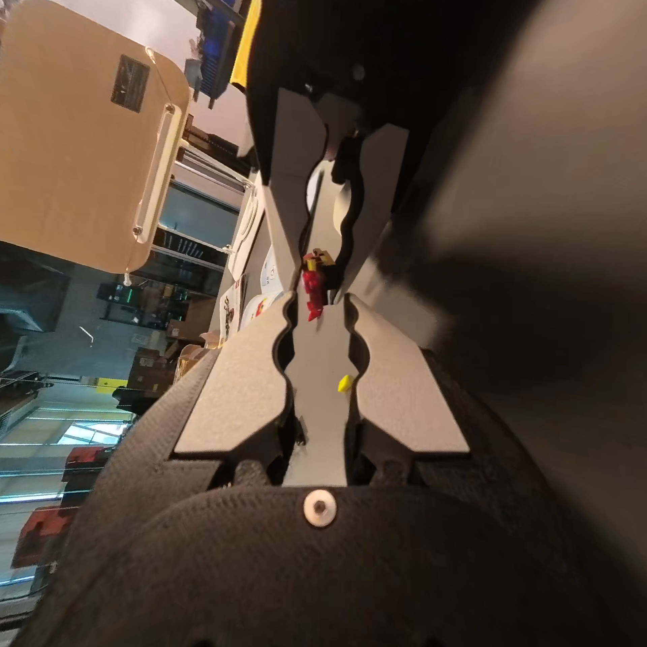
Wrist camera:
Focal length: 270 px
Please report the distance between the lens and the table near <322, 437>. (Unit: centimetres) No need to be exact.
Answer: I'd say 18 centimetres.
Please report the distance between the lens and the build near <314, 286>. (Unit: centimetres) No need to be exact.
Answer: I'd say 14 centimetres.
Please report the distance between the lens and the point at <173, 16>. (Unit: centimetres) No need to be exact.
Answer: I'd say 342 centimetres.
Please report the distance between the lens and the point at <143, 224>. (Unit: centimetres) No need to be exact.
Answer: I'd say 43 centimetres.
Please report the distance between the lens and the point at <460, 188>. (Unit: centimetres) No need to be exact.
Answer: I'd say 14 centimetres.
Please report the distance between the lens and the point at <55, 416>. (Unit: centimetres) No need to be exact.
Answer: I'd say 488 centimetres.
